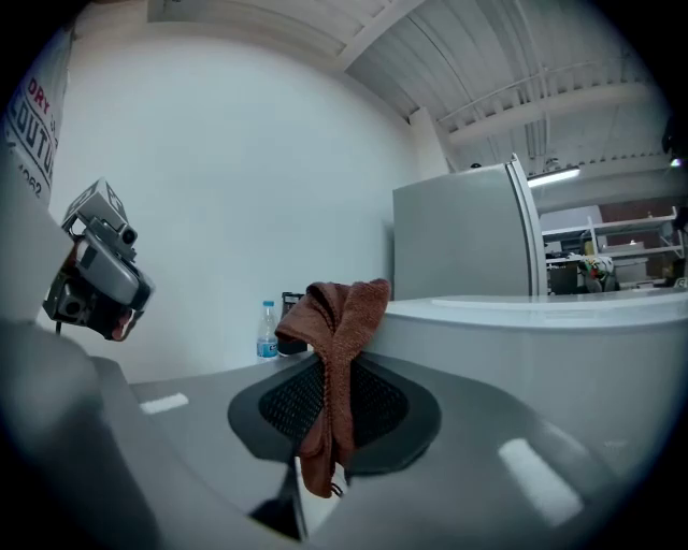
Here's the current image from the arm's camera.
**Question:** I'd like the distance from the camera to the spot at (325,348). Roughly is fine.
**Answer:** Maybe 4 in.

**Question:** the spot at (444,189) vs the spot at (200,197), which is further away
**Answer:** The spot at (444,189) is the more distant one.

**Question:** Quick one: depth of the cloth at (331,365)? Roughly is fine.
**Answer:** I'd estimate 4 in.

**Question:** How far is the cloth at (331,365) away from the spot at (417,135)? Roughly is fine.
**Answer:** I'd say 78 in.

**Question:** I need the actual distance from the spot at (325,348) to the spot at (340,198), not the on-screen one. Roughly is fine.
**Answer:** About 28 in apart.

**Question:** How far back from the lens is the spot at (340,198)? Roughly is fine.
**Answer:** That's 27 in.

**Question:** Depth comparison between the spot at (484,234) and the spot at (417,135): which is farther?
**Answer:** The spot at (417,135), I'd say.

